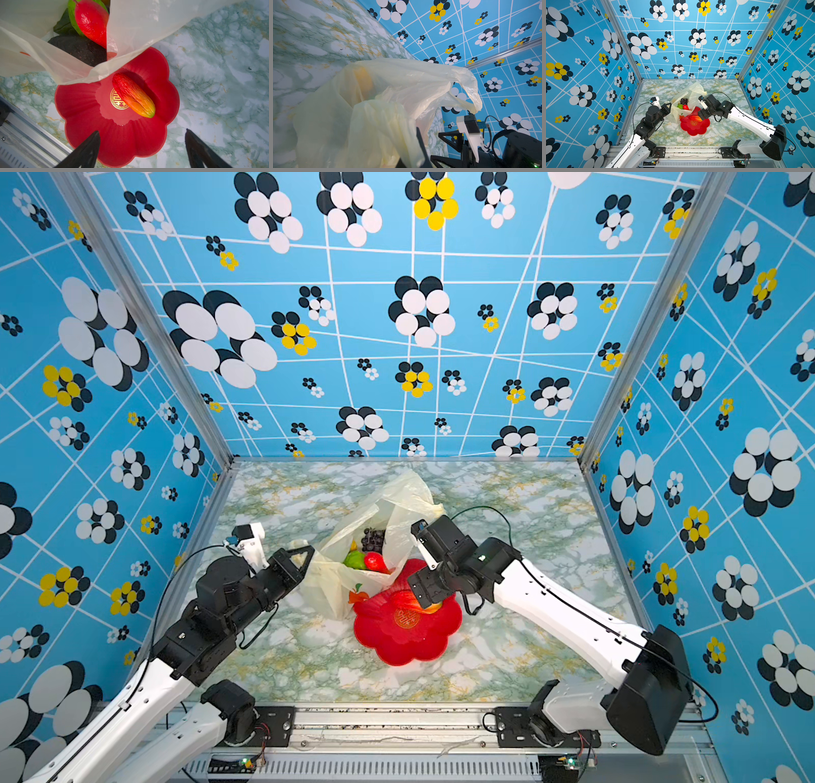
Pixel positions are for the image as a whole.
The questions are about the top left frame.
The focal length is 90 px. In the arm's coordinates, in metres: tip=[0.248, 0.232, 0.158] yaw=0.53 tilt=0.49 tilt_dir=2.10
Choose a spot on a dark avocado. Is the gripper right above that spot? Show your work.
Dark avocado: at (81, 49)
Spot straight below the gripper: (140, 108)
Gap right in the picture ≈ -0.096 m
Gap up in the picture ≈ 0.101 m
Picture right, in the arm's axes = (cos(yaw), sin(yaw)) = (cos(0.53), sin(0.53)) = (0.863, 0.506)
Picture up, in the arm's axes = (-sin(yaw), cos(yaw)) = (-0.506, 0.863)
Move = gap right · picture right + gap up · picture up = -0.096 · (0.863, 0.506) + 0.101 · (-0.506, 0.863) = (-0.134, 0.039) m
New position = tip + move = (0.248, 0.232) + (-0.134, 0.039) = (0.114, 0.271) m
Length of the move = √((-0.134)² + 0.039²) = 0.140 m
Lined up (within 0.02 m)? 0.140 ≥ 0.02, so no
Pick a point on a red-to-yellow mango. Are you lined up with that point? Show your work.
Red-to-yellow mango: at (134, 96)
Spot straight below the gripper: (140, 108)
Gap right in the picture ≈ -0.014 m
Gap up in the picture ≈ 0.025 m
Picture right, in the arm's axes = (cos(yaw), sin(yaw)) = (cos(0.53), sin(0.53)) = (0.863, 0.506)
Picture up, in the arm's axes = (-sin(yaw), cos(yaw)) = (-0.506, 0.863)
Move = gap right · picture right + gap up · picture up = -0.014 · (0.863, 0.506) + 0.025 · (-0.506, 0.863) = (-0.025, 0.014) m
New position = tip + move = (0.248, 0.232) + (-0.025, 0.014) = (0.223, 0.246) m
Length of the move = √((-0.025)² + 0.014²) = 0.029 m
Lined up (within 0.02 m)? 0.029 ≥ 0.02, so no
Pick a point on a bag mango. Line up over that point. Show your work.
Bag mango: at (91, 21)
Spot straight below the gripper: (140, 108)
Gap right in the picture ≈ -0.066 m
Gap up in the picture ≈ 0.128 m
Picture right, in the arm's axes = (cos(yaw), sin(yaw)) = (cos(0.53), sin(0.53)) = (0.863, 0.506)
Picture up, in the arm's axes = (-sin(yaw), cos(yaw)) = (-0.506, 0.863)
Move = gap right · picture right + gap up · picture up = -0.066 · (0.863, 0.506) + 0.128 · (-0.506, 0.863) = (-0.122, 0.077) m
New position = tip + move = (0.248, 0.232) + (-0.122, 0.077) = (0.126, 0.309) m
Length of the move = √((-0.122)² + 0.077²) = 0.144 m
Lined up before the move (within 0.02 m)? 0.144 ≥ 0.02, so no
